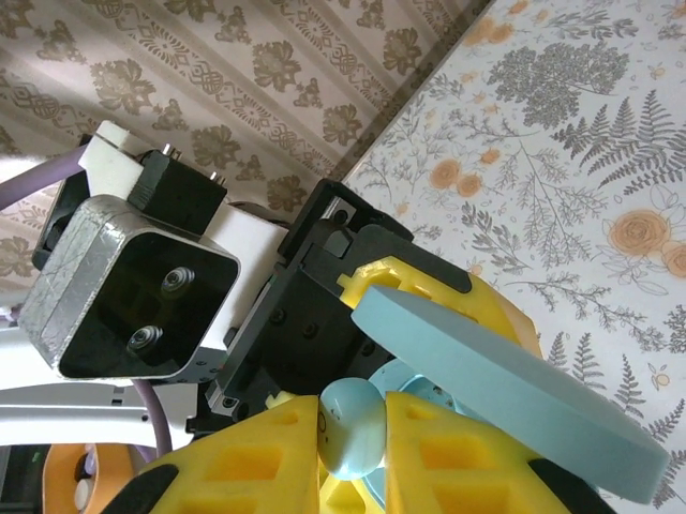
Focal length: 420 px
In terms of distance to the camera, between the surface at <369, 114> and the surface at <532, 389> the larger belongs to the surface at <369, 114>.
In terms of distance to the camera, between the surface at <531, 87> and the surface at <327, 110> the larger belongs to the surface at <327, 110>.
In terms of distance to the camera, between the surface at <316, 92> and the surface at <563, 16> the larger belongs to the surface at <316, 92>.
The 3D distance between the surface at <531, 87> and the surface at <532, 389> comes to 485 mm.
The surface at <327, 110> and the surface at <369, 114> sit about 73 mm from each other.
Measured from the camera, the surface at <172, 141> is 567 mm away.
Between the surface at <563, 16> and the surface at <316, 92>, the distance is 326 mm.
